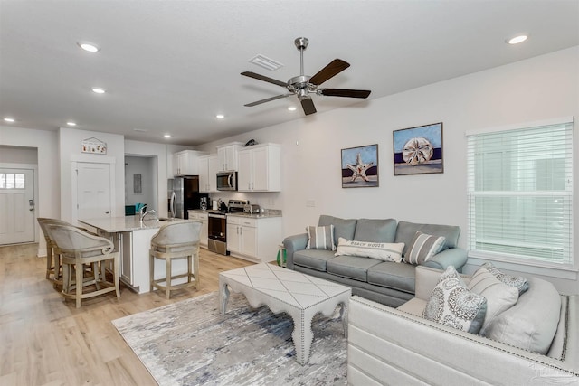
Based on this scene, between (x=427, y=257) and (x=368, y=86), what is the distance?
2.17 m

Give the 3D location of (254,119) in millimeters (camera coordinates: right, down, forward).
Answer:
(-648, -1363, 5230)

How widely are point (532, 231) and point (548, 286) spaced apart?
1576 millimetres

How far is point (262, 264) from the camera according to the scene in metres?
3.33

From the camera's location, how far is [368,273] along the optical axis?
10.3 ft

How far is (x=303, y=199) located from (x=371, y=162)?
4.92 ft

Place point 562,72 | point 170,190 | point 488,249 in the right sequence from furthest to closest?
1. point 170,190
2. point 488,249
3. point 562,72

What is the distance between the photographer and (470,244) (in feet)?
10.8

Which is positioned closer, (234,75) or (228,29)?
(228,29)

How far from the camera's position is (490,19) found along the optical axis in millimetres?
2174

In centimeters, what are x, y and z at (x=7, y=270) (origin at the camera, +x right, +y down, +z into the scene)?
(-480, 133, 479)

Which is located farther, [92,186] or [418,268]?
[92,186]

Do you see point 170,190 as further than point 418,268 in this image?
Yes

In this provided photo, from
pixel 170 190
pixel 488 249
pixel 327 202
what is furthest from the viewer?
pixel 170 190

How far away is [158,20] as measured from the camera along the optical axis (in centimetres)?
213

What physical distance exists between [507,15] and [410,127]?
5.53 feet

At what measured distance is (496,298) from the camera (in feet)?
4.83

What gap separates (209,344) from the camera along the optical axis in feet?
8.08

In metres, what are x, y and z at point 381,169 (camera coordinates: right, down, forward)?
(1.33, -0.34, 4.06)

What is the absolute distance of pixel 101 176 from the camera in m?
6.13

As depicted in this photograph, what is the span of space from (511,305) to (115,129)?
22.3 feet

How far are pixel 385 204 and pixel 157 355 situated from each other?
322 cm

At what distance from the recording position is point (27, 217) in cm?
723
